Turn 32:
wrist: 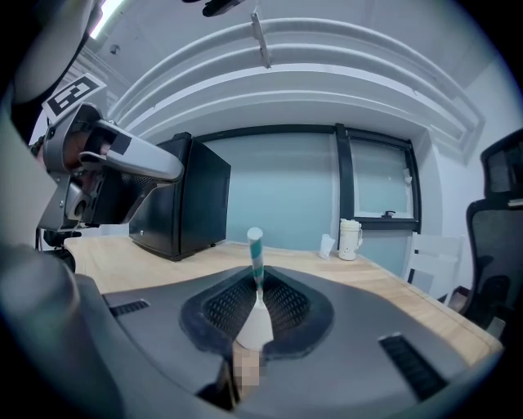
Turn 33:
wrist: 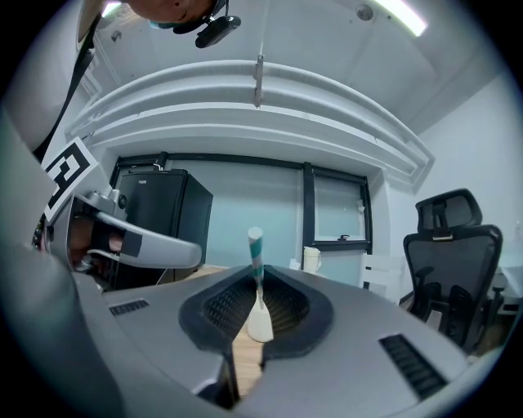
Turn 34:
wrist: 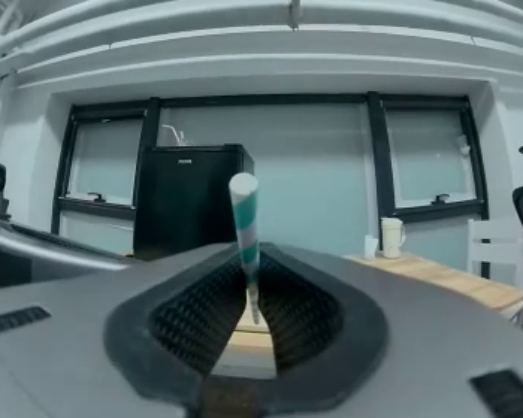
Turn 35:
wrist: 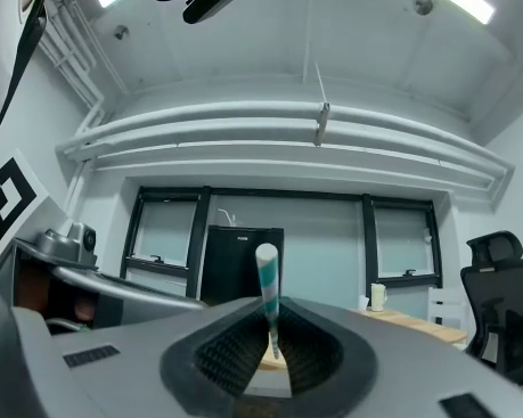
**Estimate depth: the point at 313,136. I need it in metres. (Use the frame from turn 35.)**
Roughly 1.225 m.

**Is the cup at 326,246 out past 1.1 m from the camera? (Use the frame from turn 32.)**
no

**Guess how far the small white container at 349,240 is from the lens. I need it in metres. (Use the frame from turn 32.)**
Roughly 0.474 m.

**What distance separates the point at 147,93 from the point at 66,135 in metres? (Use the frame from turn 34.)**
I get 0.947 m.

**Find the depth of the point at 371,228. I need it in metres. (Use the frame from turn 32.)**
Looks like 0.842 m.

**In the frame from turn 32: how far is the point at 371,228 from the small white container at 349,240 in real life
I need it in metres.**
About 0.655 m.

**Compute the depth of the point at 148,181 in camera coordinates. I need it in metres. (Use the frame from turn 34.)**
Depth: 0.800 m.

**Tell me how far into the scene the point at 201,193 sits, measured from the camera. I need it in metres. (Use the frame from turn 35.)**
The depth is 1.775 m.

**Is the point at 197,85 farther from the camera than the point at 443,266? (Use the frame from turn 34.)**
yes

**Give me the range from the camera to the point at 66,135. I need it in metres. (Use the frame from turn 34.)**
Looks like 1.561 m.

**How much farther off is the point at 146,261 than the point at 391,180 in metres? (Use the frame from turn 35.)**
0.299 m more distance.

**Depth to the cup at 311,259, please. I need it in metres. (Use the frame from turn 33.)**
Depth: 0.667 m.

